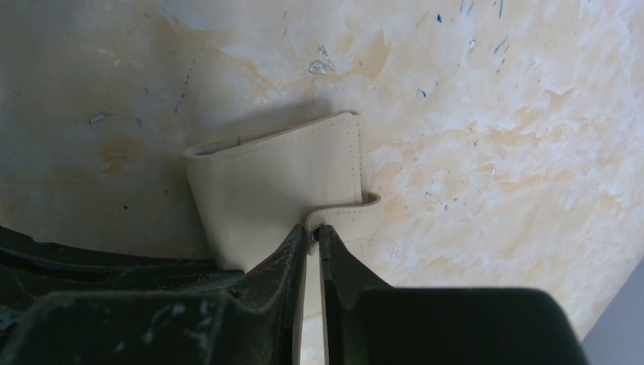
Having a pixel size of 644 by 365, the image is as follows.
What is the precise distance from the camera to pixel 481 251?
243 millimetres

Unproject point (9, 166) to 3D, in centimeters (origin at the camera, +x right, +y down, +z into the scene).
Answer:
(-10.8, -0.6, 11.2)

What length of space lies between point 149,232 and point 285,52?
3.75 inches

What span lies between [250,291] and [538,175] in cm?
23.3

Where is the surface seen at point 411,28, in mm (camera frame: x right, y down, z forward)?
(41, -71, 149)

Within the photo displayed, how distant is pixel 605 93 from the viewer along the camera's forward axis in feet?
0.733

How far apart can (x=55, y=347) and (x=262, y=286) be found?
2.03 inches

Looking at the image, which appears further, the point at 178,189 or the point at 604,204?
the point at 604,204

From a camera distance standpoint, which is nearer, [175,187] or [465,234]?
[175,187]

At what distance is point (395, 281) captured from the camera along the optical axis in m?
0.218

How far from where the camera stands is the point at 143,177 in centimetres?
13.1

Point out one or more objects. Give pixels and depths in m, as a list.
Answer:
- cream pouch [273, 182]: 0.134 m

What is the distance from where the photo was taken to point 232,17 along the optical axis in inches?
4.74

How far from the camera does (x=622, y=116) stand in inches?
9.52

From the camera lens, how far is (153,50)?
0.377 feet

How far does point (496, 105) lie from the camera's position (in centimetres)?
18.9

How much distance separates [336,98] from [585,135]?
202mm

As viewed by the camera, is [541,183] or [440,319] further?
[541,183]
